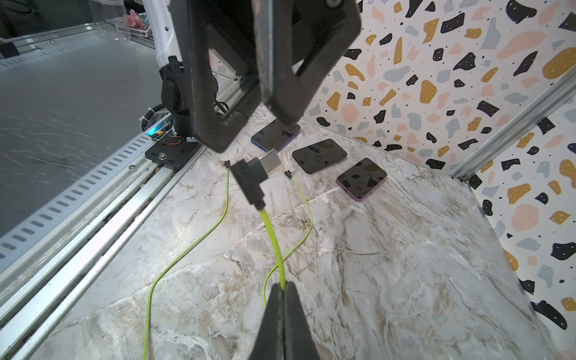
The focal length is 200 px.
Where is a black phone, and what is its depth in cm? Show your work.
Pixel: (325, 153)
Edge pixels: (314, 143), (325, 167)
Apparent span = √((325 - 314)² + (167 - 143)²) = 26 px
Real span ≈ 7.1 cm
Distance from the camera = focal length · real span / apparent span = 200 · 7.1 / 26 = 54.6 cm
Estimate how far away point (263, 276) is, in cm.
30.3
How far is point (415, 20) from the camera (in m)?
0.48
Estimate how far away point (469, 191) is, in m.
0.61
